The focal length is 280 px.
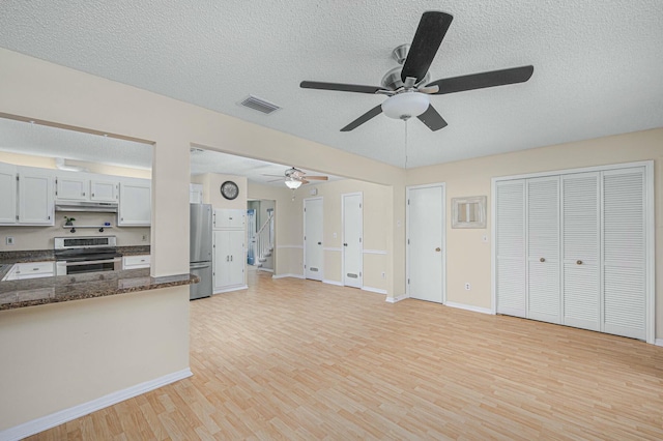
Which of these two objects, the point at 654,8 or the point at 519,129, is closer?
the point at 654,8

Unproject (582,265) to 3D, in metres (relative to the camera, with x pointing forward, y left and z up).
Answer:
(3.75, -3.35, -0.60)

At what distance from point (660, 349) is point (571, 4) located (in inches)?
155

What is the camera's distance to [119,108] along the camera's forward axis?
2.24 meters

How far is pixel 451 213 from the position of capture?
491 cm

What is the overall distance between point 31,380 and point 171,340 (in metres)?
0.85

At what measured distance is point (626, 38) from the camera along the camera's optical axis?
5.57ft

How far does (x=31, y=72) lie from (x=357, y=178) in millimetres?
3582

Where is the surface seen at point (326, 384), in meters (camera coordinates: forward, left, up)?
(2.47, 0.04, -1.44)

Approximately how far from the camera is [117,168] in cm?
534

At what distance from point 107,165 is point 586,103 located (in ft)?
23.0

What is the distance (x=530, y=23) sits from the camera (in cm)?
158

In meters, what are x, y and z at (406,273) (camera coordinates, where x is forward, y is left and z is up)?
(5.51, -1.47, -1.05)

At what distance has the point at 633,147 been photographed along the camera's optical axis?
3426 millimetres

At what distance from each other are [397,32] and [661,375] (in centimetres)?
380

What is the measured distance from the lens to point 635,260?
3.42 meters

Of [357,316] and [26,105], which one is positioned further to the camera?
[357,316]

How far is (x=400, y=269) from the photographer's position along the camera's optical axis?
539 cm

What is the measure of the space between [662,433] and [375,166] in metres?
4.02

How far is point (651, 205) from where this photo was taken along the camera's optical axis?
10.9 ft

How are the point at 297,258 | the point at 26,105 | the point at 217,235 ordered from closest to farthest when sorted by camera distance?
the point at 26,105 → the point at 217,235 → the point at 297,258

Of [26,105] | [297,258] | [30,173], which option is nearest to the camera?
[26,105]

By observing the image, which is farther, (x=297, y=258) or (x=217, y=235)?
(x=297, y=258)
